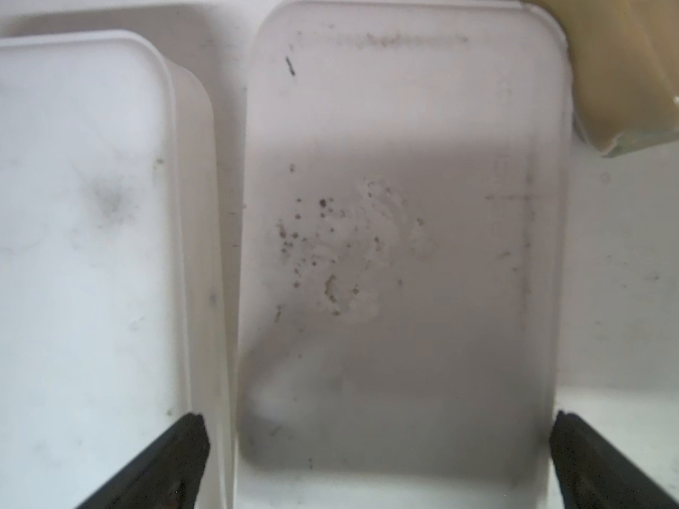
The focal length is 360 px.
* **horizontal and vertical end effector correction for the tan barcode-labelled pack at column 671, row 27:** right 6.4 centimetres and up 9.0 centimetres
* **tool tip to the tan barcode-labelled pack at column 671, row 27 along axis:** 2.7 centimetres
